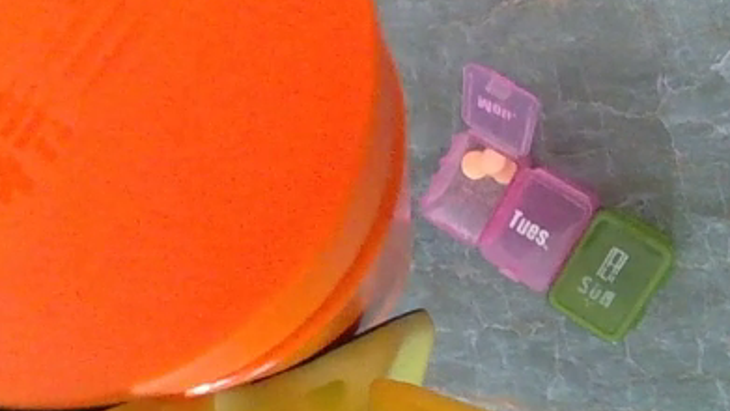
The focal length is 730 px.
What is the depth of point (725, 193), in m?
0.248
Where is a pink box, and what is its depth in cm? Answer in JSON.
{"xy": [538, 223], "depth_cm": 26.1}
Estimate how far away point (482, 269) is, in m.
0.297
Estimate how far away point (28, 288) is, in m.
0.051
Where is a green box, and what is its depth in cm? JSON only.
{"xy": [622, 260], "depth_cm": 24.5}
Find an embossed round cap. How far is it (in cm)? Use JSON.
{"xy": [90, 114], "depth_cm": 5.3}
